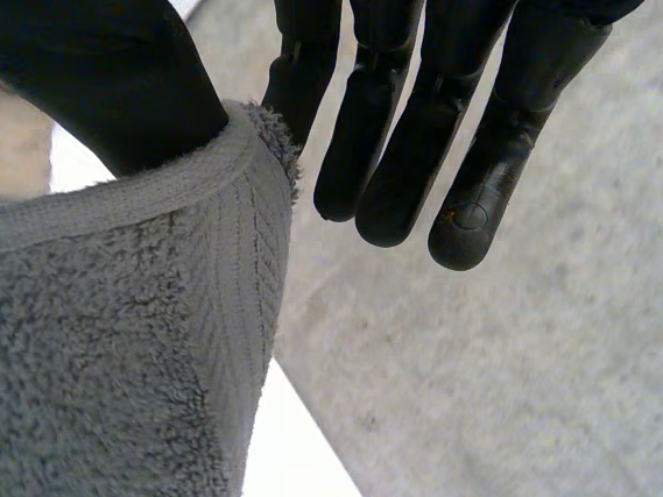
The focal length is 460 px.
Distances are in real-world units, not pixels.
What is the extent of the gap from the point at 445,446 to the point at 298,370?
237mm

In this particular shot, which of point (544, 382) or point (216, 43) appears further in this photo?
point (216, 43)

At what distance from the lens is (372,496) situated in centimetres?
63.9

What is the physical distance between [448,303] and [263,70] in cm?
50.2

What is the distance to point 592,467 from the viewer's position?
21.13 inches

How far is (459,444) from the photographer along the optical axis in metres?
0.60

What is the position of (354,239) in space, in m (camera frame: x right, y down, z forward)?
(0.035, -0.014, 0.693)

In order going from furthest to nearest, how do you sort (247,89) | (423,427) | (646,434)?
(247,89) > (423,427) > (646,434)

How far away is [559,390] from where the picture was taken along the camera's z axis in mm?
559

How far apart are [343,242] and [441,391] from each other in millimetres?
253

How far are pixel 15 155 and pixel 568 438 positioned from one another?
744 millimetres

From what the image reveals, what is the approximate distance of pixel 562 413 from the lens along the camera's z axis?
0.56 m

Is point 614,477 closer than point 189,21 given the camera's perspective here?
Yes

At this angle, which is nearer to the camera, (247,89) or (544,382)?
(544,382)

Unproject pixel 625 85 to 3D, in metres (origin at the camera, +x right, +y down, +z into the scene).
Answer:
(0.357, -0.198, 0.567)

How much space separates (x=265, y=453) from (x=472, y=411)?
27.1cm

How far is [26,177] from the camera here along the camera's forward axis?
1.733 feet

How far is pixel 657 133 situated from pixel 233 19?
694 mm

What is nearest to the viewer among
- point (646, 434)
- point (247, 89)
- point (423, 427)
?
point (646, 434)

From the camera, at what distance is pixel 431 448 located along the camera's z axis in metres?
0.61

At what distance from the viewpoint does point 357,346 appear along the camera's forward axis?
0.67m

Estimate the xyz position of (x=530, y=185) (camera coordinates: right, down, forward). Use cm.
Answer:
(25.7, -8.1, 59.9)

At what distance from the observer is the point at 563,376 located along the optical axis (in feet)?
1.83
